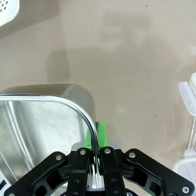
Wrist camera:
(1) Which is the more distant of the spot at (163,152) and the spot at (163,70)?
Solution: spot at (163,152)
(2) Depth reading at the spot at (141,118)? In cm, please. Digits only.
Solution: 27.7
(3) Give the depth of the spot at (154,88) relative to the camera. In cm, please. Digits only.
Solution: 25.8
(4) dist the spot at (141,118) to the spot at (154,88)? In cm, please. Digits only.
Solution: 6.4
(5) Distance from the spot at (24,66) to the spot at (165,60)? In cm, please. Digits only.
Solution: 28.2
